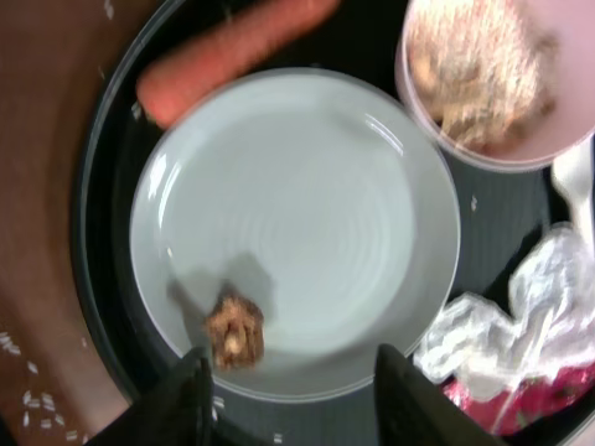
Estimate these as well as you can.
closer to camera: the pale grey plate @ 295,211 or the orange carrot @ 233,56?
The orange carrot.
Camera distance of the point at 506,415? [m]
0.261 m.
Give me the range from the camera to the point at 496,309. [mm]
261 mm.
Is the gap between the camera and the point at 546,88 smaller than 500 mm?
Yes.
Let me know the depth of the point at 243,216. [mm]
241 mm.
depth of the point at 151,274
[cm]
22.9 cm.
